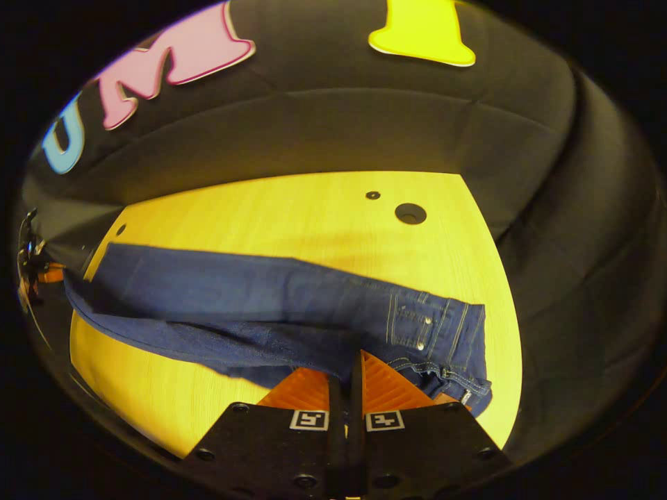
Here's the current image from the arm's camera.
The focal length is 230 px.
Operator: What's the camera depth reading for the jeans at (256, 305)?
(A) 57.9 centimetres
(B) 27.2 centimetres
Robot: (B) 27.2 centimetres
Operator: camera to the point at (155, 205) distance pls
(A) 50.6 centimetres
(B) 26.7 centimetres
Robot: (A) 50.6 centimetres
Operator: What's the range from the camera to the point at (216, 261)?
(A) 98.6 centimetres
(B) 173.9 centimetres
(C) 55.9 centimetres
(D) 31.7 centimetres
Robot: (D) 31.7 centimetres
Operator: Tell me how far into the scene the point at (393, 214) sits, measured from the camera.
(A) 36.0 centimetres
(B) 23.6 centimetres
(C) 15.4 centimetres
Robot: (A) 36.0 centimetres
